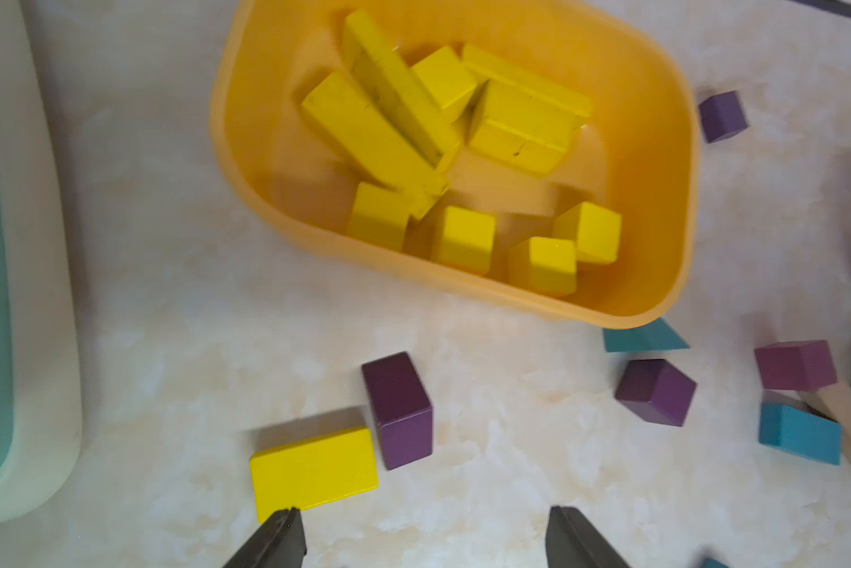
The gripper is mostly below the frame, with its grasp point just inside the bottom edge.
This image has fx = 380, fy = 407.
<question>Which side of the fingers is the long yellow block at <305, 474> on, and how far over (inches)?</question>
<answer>2.3 to the left</answer>
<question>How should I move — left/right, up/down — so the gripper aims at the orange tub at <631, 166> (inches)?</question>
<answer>5.5 to the right, 2.2 up</answer>
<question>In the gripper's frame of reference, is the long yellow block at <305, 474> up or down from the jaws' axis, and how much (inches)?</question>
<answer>2.6 down</answer>
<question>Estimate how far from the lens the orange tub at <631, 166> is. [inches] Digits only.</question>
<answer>10.1</answer>
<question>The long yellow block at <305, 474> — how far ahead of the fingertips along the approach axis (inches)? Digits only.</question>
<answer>3.0</answer>
